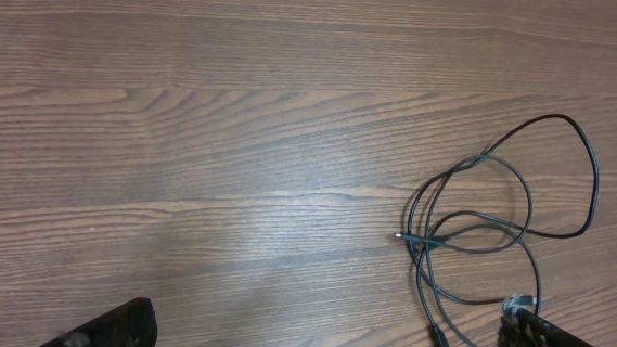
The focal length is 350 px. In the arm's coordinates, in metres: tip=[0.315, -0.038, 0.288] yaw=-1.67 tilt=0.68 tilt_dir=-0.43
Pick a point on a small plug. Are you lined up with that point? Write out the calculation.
Small plug: pixel (438, 336)
Spot straight below the gripper: (261, 274)
Offset right in the picture ≈ 0.206 m
Offset up in the picture ≈ -0.073 m
Picture right, in the arm's axes = (cos(yaw), sin(yaw)) = (cos(-1.67), sin(-1.67)) = (-0.099, -0.995)
Picture up, in the arm's axes = (-sin(yaw), cos(yaw)) = (0.995, -0.099)
Move = offset right × picture right + offset up × picture up = 0.206 × (-0.099, -0.995) + (-0.073) × (0.995, -0.099) = (-0.093, -0.198) m
New position = tip + move = (0.315, -0.038) + (-0.093, -0.198) = (0.222, -0.236) m
Distance to move = √((-0.093)² + (-0.198)²) = 0.219 m
Lined up (within 0.02 m)? 0.219 ≥ 0.02, so no
